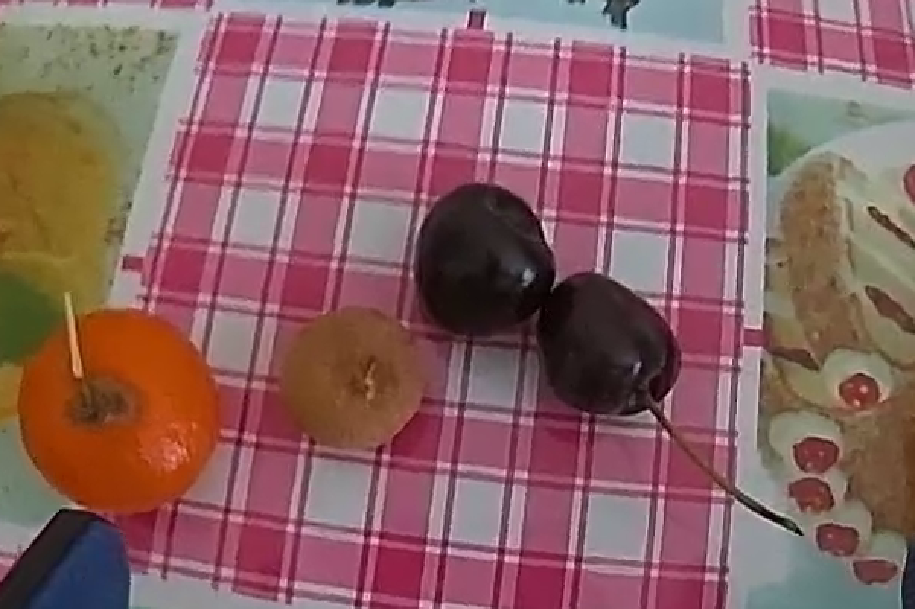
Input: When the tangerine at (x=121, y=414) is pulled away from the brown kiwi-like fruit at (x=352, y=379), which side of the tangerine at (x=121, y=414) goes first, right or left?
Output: left
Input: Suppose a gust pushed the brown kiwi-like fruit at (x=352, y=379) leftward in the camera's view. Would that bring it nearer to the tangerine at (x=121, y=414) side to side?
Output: yes
